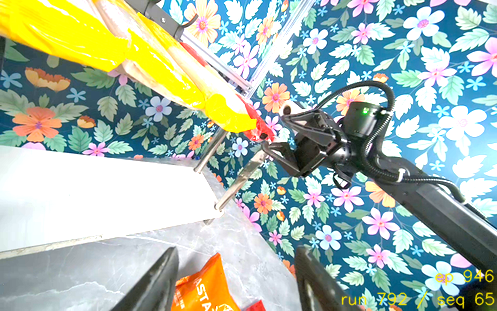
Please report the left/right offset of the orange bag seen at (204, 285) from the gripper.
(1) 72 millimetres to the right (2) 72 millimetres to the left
(2) 72 millimetres to the left
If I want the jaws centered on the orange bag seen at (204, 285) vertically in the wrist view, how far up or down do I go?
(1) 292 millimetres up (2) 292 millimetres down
(2) 292 millimetres down
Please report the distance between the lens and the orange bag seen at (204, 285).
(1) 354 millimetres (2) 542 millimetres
(1) 354 millimetres
